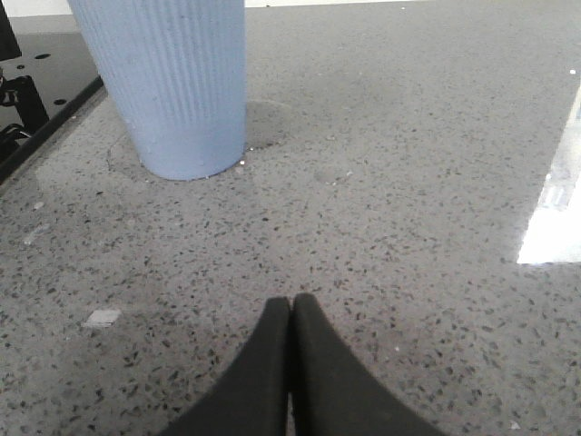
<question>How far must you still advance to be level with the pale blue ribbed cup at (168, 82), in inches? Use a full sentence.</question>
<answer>Depth-wise, along the approach, the pale blue ribbed cup at (168, 82) lies in front of the fingers by 3.9 inches.</answer>
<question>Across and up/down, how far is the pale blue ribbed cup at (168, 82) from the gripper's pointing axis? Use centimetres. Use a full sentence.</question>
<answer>The gripper should go 5.2 centimetres to the left and 5.5 centimetres up.</answer>
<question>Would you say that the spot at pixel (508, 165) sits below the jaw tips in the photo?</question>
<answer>No.</answer>
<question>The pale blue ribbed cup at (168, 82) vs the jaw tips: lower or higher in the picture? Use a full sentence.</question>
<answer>The pale blue ribbed cup at (168, 82) is higher in the picture.</answer>
